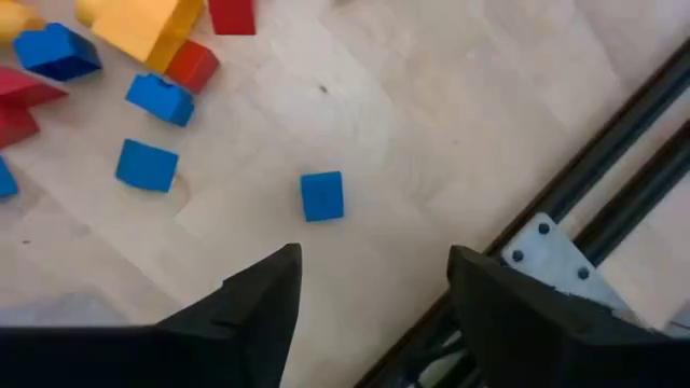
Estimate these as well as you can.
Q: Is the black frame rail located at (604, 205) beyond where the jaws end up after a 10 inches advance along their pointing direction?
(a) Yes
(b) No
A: b
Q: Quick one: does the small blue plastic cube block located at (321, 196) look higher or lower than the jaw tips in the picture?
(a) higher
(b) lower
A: a
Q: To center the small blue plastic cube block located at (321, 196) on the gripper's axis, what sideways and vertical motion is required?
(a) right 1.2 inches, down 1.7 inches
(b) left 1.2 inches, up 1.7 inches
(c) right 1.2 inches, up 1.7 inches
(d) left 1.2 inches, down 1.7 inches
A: d
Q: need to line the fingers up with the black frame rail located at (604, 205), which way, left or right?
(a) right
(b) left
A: a
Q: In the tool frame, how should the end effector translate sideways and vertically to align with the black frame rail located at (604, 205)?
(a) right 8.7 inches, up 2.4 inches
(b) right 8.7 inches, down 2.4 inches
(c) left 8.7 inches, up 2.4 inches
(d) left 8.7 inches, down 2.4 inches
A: b
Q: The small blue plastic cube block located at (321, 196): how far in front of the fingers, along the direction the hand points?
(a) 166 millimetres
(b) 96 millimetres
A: a
